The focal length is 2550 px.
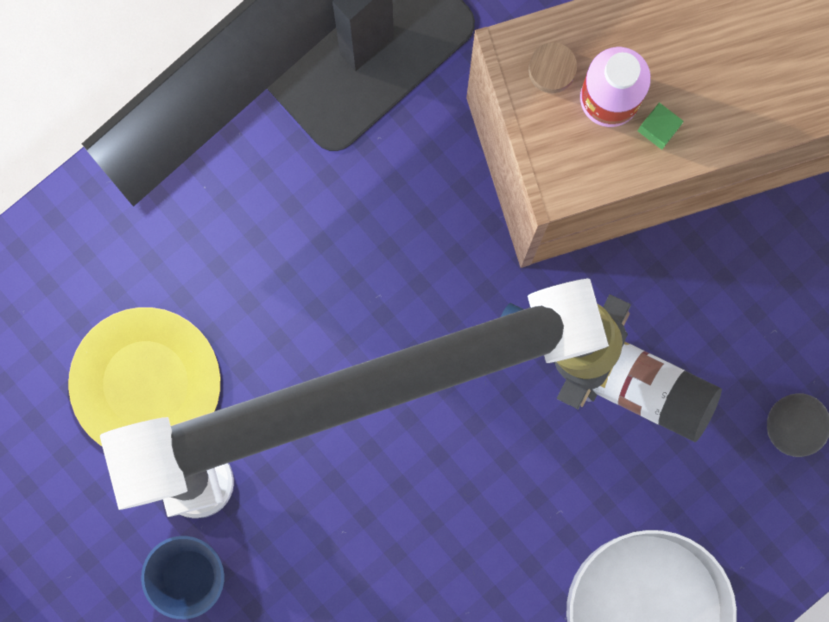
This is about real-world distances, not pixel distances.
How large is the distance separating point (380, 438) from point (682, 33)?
588 mm

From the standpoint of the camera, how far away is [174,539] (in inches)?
103.16

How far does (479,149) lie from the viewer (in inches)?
107.69

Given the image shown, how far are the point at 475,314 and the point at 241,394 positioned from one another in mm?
263

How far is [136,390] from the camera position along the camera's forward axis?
2707 millimetres

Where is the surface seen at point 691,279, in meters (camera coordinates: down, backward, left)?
(-0.034, -2.723, -0.296)

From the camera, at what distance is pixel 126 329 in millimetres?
2706

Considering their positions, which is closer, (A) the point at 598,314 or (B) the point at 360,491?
(A) the point at 598,314

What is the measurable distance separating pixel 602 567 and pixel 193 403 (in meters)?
0.465

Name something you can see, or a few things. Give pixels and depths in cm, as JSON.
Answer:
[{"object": "cup", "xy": [182, 577], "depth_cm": 268.9}, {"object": "block", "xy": [660, 125], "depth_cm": 234.1}]

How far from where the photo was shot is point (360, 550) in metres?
2.696

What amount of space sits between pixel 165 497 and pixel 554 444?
0.695 meters

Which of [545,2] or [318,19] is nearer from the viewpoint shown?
[318,19]

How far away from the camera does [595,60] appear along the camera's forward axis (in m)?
2.274

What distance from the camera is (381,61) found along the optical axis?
2734 millimetres

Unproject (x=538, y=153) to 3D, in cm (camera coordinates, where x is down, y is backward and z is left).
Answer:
(-14.6, -236.8, -11.5)

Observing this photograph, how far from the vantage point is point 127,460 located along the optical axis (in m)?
2.084

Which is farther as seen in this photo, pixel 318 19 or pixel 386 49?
pixel 386 49
